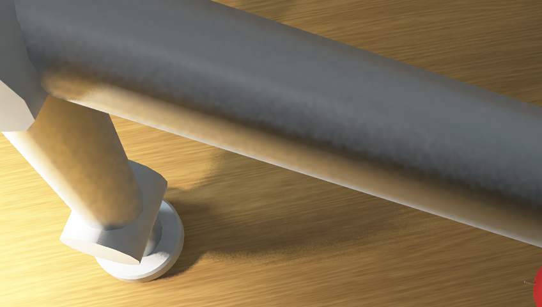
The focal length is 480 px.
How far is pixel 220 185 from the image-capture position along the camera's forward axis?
2.548ft

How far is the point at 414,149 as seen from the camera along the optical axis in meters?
0.24

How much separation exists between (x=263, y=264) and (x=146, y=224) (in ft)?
0.68

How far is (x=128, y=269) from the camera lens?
68.3 centimetres

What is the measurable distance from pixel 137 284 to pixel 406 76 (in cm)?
58.1

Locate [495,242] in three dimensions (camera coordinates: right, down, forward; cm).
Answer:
(34.6, 13.7, 73.7)

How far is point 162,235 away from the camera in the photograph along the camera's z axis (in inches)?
27.74

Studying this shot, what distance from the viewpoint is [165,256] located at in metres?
0.69

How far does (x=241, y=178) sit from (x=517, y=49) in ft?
1.88

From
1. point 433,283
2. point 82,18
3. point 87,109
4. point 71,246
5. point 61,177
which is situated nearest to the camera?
point 82,18

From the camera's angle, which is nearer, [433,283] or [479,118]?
[479,118]

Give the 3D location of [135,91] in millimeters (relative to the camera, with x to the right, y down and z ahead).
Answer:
(-68, -31, 240)

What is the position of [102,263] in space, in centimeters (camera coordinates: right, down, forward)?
(-24.1, 15.8, 68.6)

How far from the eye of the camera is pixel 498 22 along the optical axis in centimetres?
92.5

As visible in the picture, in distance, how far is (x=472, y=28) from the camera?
3.014ft

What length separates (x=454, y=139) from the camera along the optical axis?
240 millimetres

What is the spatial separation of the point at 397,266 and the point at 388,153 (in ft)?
1.72

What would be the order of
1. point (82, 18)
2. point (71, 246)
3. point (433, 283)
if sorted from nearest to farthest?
point (82, 18), point (71, 246), point (433, 283)

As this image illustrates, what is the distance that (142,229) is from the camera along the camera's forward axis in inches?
23.17

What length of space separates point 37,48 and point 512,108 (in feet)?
0.80

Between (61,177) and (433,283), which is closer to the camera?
(61,177)

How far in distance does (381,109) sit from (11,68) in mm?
180

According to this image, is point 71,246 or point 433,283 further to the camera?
point 433,283
